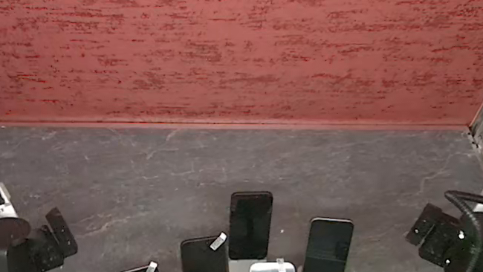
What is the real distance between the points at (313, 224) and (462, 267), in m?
0.274
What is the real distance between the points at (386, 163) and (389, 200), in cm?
9.8
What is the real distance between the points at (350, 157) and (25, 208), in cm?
69.9
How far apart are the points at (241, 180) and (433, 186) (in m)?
0.407
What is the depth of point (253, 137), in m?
1.222
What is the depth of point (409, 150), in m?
1.198
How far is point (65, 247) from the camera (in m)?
0.764
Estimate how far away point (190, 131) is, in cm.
122.8
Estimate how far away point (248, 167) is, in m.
1.166
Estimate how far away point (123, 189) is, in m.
1.121
